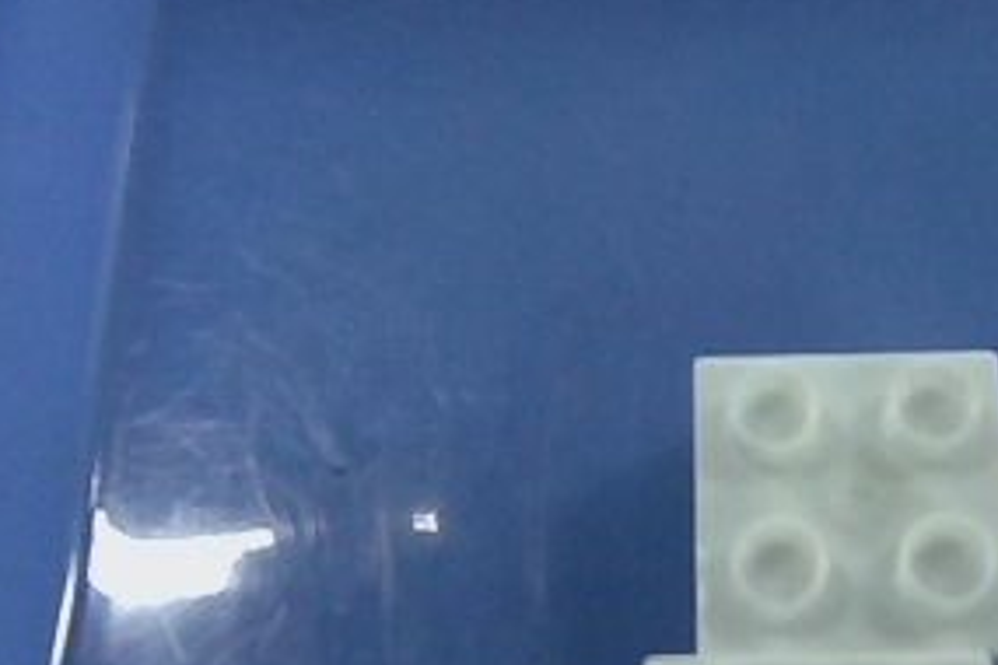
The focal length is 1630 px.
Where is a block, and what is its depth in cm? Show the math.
Pixel: (856, 481)
Opposite edges: (863, 355), (863, 649)
Size in the image = 649 - 355 = 294 px
Actual size: about 3.0 cm
Depth = focal length * actual size / size in the image = 1630 * 3.0 / 294 = 16.6 cm
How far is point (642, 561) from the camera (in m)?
0.18
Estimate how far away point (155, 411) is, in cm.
19.1
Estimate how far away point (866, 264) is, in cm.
20.0
